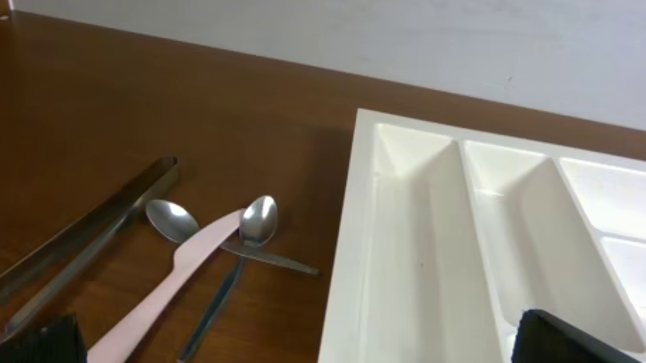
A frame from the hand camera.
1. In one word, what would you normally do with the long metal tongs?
Grip
2. Which is the more distant of the point at (61, 265) and the point at (521, 130)?
point at (521, 130)
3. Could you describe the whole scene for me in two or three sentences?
A few utensils, including metal tongs, two spoons and a pink knife, lie on a dark brown surface to the left. On the right is an empty white tray divided into compartments, with a pale wall behind. Dark gripper tips poke into the bottom corners of the view.
4. In three-dimensional space, how far apart are the pink plastic knife located at (161, 293) and the point at (463, 269) in inches? Roughly is fine. Leave out the unit.
8
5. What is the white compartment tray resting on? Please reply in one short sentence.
The white tray is resting on a brown wooden surface.
6. please estimate depth for the pink plastic knife located at (161, 293)
(Unit: inches) Roughly is fine. Leave out the unit.
11
